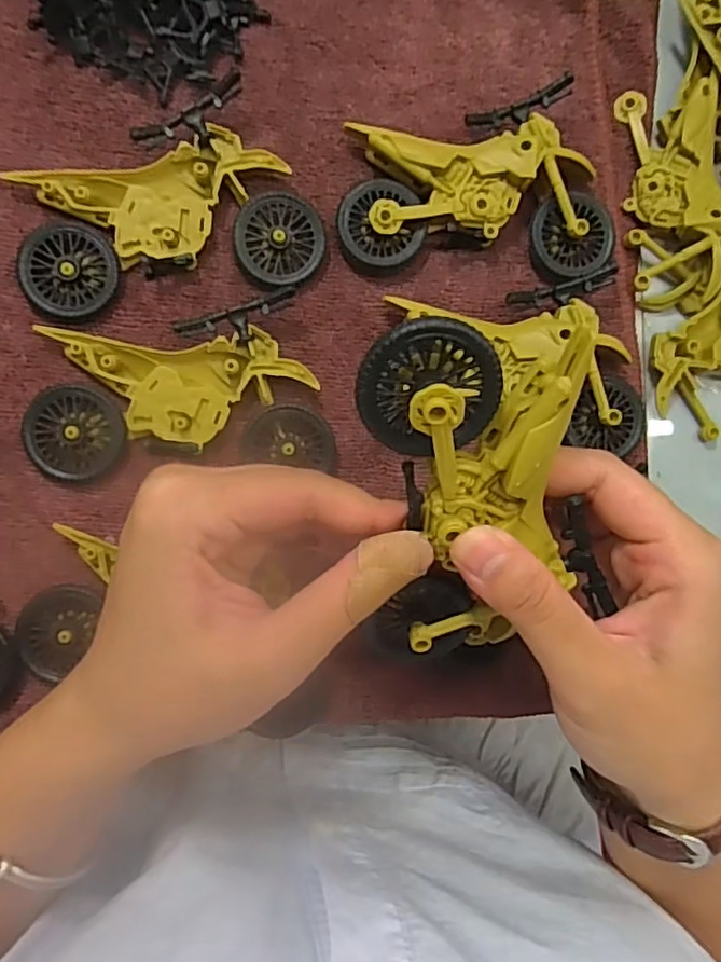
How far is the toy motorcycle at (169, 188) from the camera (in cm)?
26.1
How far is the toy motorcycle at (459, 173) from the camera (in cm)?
27.7
